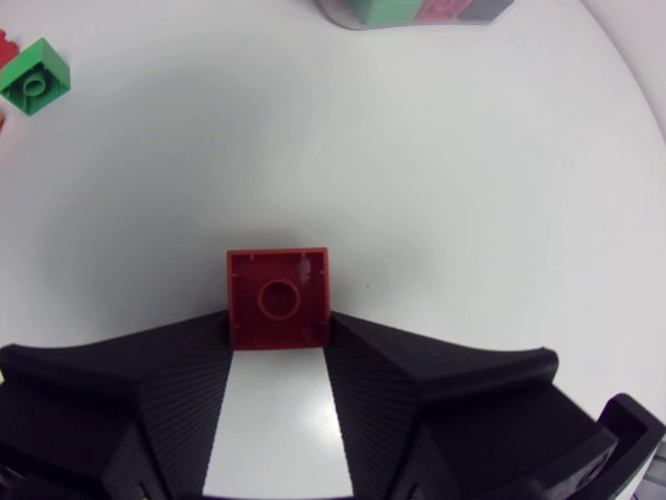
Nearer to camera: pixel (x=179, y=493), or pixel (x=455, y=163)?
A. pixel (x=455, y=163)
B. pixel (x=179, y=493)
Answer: B
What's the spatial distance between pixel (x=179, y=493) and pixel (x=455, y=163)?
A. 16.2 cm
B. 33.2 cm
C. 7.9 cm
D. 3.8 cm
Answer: A
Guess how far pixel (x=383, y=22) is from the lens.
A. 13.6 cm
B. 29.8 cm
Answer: A
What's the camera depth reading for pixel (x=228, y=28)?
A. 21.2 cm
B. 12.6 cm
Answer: B
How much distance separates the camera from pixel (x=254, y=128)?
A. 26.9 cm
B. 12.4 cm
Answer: B
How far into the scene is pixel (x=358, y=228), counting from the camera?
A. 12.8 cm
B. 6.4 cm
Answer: A
